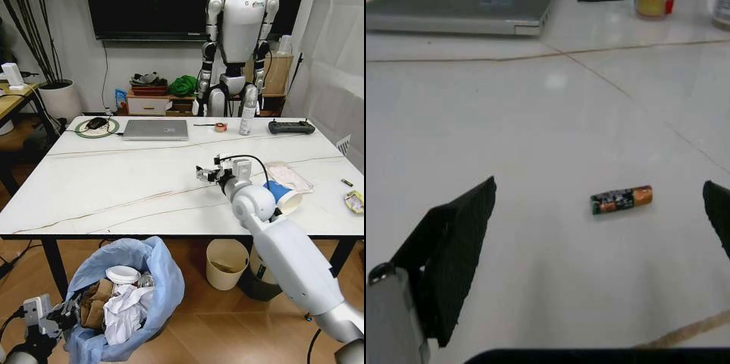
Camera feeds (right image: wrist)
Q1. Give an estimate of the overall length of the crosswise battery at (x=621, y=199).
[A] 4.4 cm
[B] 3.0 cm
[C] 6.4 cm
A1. [A] 4.4 cm

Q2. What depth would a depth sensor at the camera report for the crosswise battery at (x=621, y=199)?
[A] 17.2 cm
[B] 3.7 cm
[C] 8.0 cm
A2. [A] 17.2 cm

